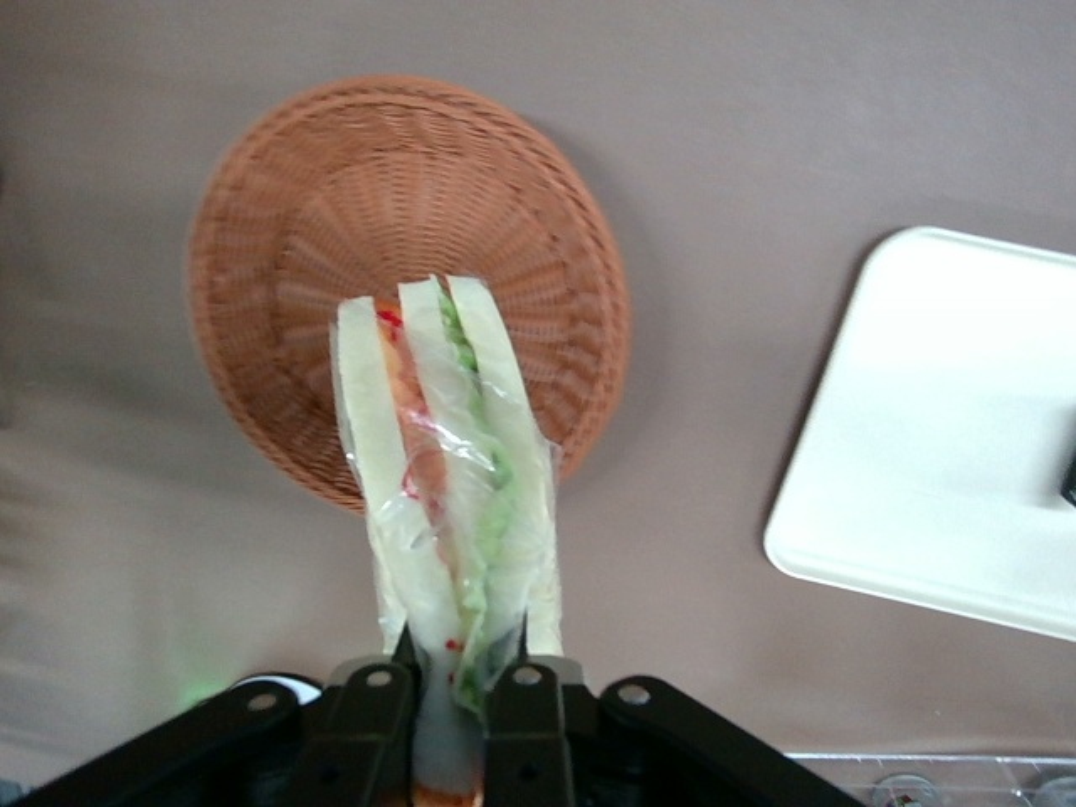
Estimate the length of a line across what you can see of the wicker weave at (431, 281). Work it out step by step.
Physical size ≈ 28.6 cm
Endpoints: (194, 321), (616, 251)
Size in the image = √((616 − 194)² + (321 − 251)²) = 428 px
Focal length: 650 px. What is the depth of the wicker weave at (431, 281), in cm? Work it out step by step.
Depth = focal length × physical size ÷ size in the image = 650 × 28.6 ÷ 428 = 43.4 cm
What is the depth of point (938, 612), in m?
0.51
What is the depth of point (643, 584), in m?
0.54
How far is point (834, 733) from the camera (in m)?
0.56
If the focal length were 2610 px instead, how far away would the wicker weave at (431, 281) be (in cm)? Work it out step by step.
Depth = focal length × physical size ÷ size in the image = 2610 × 28.6 ÷ 428 = 174.4 cm
